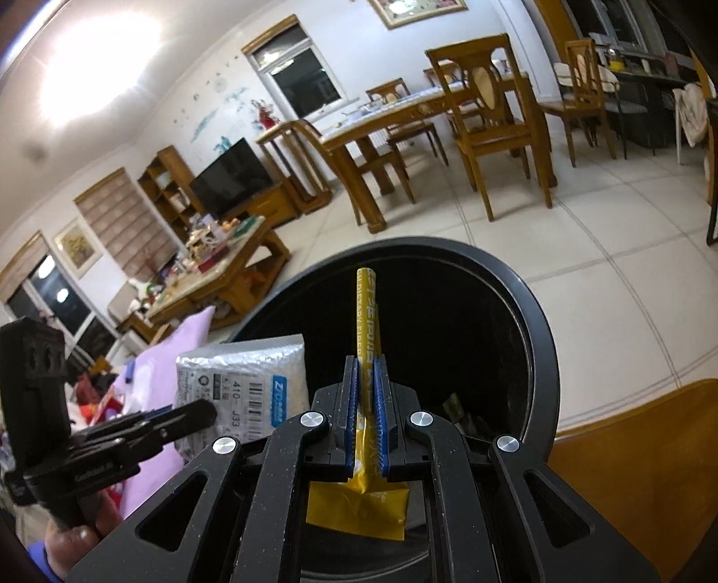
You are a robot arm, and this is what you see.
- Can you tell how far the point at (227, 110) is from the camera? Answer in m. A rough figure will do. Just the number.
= 2.7
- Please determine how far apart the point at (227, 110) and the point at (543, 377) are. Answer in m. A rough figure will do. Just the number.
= 4.0
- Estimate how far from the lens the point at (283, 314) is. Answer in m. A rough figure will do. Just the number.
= 0.3
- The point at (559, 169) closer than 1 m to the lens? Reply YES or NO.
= NO
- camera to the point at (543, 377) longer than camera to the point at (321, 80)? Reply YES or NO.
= NO
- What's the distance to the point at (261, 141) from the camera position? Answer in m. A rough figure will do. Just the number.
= 2.6
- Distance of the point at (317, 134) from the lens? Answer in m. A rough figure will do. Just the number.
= 1.9
